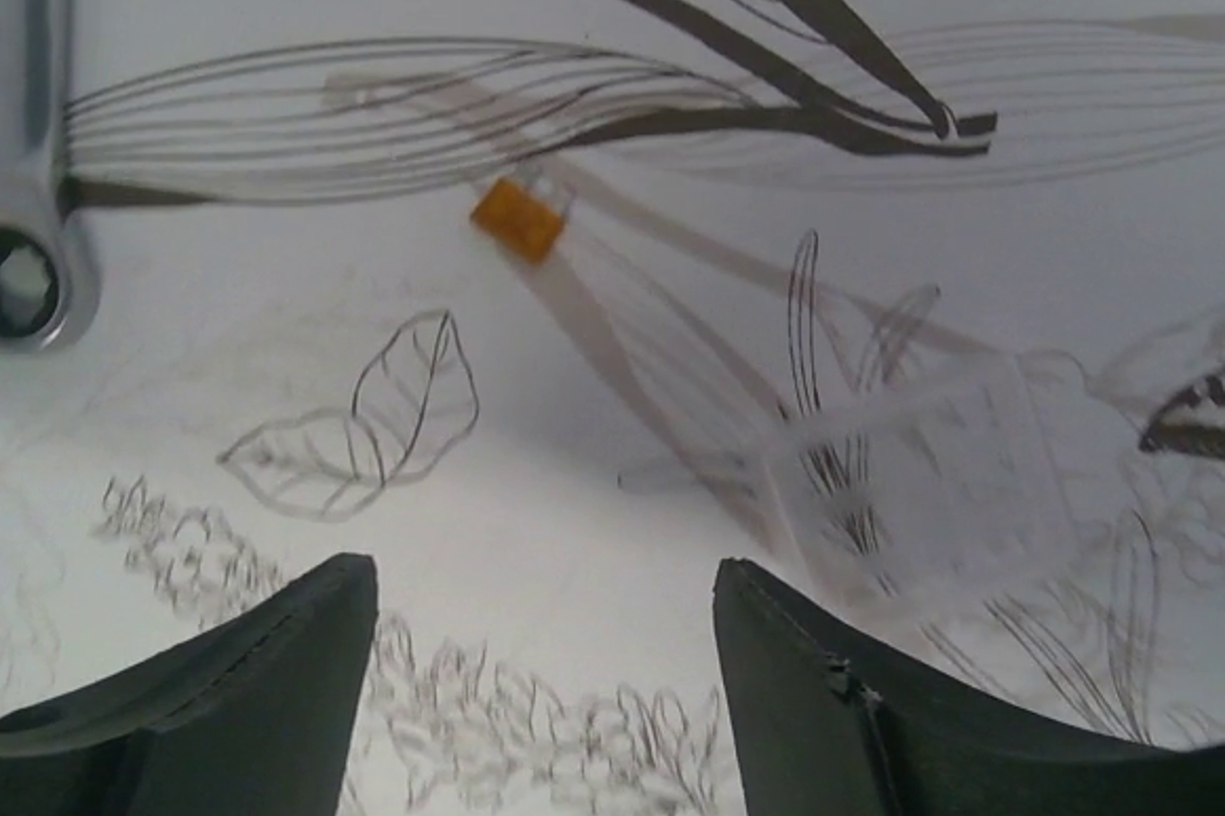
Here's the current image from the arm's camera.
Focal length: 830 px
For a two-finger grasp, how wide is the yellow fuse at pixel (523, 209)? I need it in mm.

19

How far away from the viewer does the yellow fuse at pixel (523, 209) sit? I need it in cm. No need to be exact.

19

